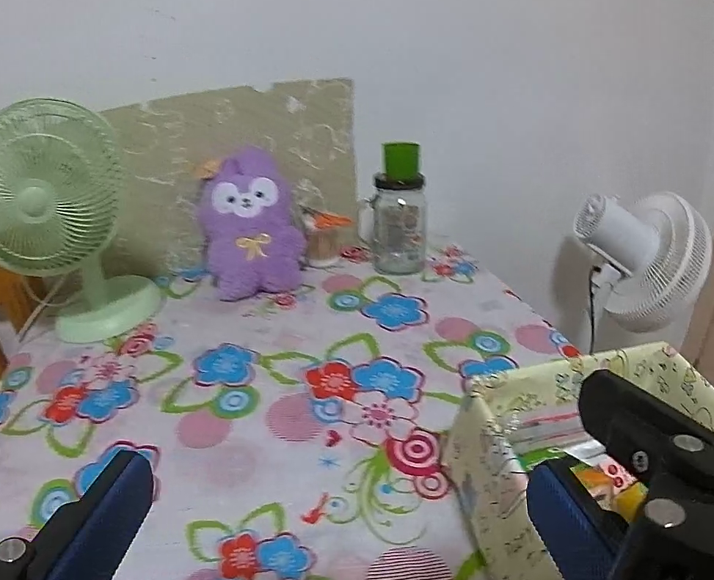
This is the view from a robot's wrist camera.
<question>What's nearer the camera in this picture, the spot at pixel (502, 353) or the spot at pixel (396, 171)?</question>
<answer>Looks like the spot at pixel (502, 353).</answer>
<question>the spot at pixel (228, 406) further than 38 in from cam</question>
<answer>No.</answer>
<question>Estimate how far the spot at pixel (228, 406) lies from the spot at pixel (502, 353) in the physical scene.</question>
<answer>Best guess: 11.6 in.</answer>
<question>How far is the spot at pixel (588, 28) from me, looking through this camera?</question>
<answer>Roughly 28.0 in from the viewpoint.</answer>
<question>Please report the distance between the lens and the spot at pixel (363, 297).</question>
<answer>23.8 in, roughly.</answer>
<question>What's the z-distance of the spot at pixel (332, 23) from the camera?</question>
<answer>It's 24.1 in away.</answer>
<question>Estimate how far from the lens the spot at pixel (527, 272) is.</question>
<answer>It's about 36.0 in away.</answer>
